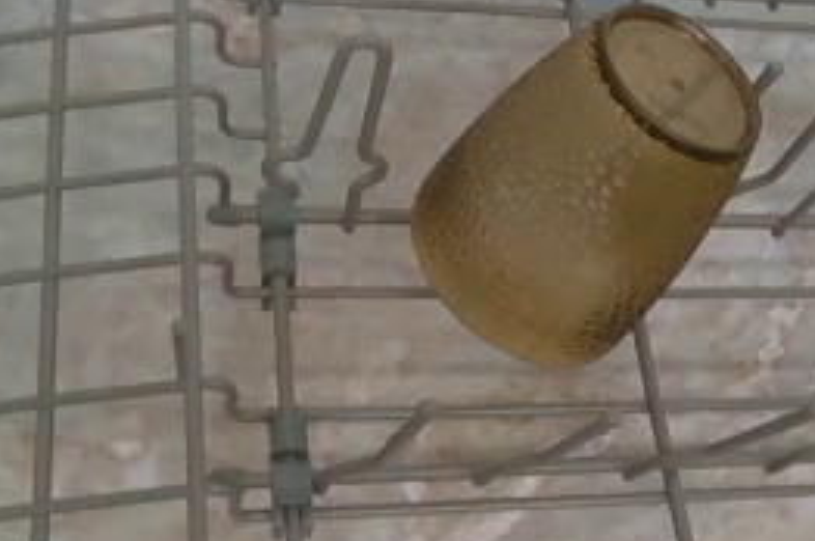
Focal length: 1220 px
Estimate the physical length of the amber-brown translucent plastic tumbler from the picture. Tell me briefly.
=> About 0.098 m, I think.
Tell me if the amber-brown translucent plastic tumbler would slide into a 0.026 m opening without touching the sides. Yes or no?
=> no
